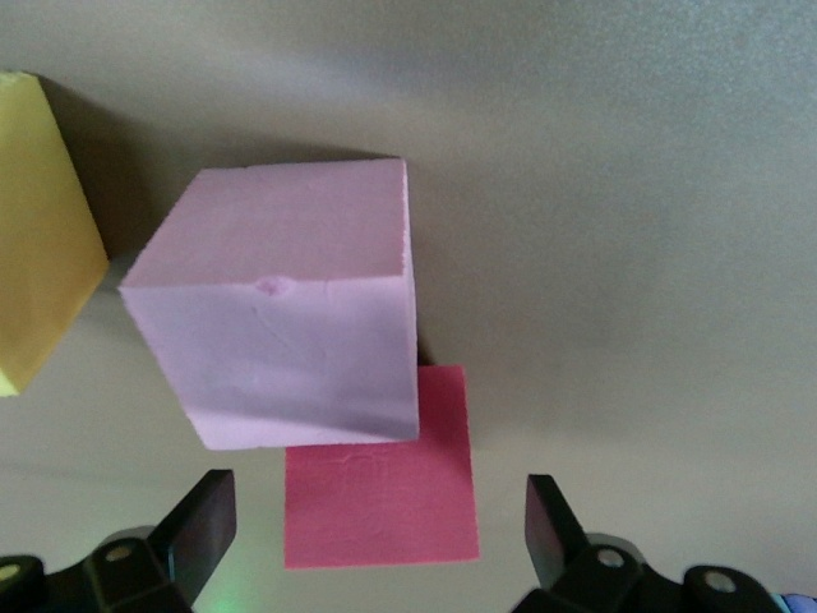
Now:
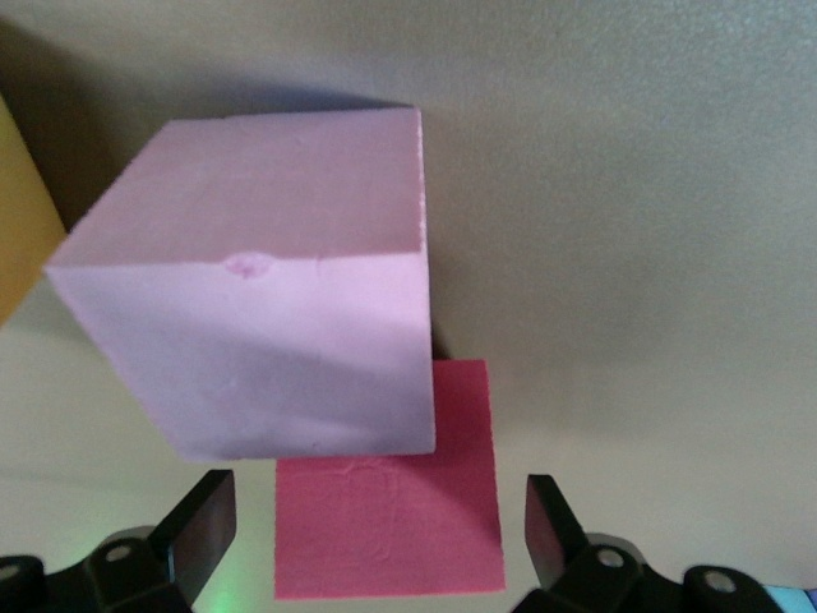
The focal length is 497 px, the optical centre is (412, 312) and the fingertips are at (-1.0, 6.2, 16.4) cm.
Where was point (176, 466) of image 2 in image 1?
[190, 460]
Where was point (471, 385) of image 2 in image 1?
[451, 386]
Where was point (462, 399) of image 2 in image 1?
[443, 397]
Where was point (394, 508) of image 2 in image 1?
[385, 491]
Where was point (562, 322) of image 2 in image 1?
[533, 334]
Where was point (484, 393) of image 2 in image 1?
[461, 394]
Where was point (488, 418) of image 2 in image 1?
[464, 414]
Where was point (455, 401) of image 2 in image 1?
[436, 399]
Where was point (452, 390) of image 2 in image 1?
[434, 390]
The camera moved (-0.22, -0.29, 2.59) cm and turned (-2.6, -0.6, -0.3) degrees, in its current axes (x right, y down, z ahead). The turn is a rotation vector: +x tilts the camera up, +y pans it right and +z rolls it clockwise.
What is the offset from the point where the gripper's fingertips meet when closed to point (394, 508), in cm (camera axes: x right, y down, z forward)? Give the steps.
Same point in image 1: (385, 491)
Lens distortion: small
With the camera's turn undone = (385, 491) rotated by (2.6, 0.6, 0.3) degrees = (390, 466)
Disparity in y = 466 − 508 = -42 px
Pixels from centre = 466 − 312 = 154 px
Depth = (focal length × move down − pixels from centre × move ahead) ÷ disparity = (497 × (-0.29) − 154 × 2.59) ÷ (-42) = (-144.13 − 398.86) ÷ (-42) = -542.99 ÷ (-42) = 12.9 cm
Right of the camera = (x − centre x) × depth ÷ focal length = (394 − 412) × 12.9 ÷ 497 = -0.5 cm
Down from the camera = (y − centre y) × depth ÷ focal length = (508 − 312) × 12.9 ÷ 497 = 5.1 cm
Offset = (right, down, depth) − fingertips = (-0.5, 5.1, 12.9) − (-1.0, 6.2, 16.4) = (0.5, -1.1, -3.5) cm
Between the fingers? maybe
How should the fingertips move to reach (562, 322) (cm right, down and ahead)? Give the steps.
Same point in image 1: (533, 334)
Lens distortion: small
With the camera's turn undone = (533, 334) rotated by (2.6, 0.6, 0.3) degrees = (538, 312)
Disparity in x = 538 − 562 = -24 px
Pixels from centre = 538 − 412 = 126 px
Depth = (focal length × move right − pixels from centre × move ahead) ÷ disparity = (497 × (-0.22) − 126 × 2.59) ÷ (-24) = (-109.34 − 326.34) ÷ (-24) = -435.68 ÷ (-24) = 18.2 cm
Right of the camera = (x − centre x) × depth ÷ focal length = (562 − 412) × 18.2 ÷ 497 = 5.5 cm
Down from the camera = (y − centre y) × depth ÷ focal length = (322 − 312) × 18.2 ÷ 497 = 0.4 cm
Offset = (right, down, depth) − fingertips = (5.5, 0.4, 18.2) − (-1.0, 6.2, 16.4) = (6.5, -5.8, 1.8) cm
Between the fingers? no
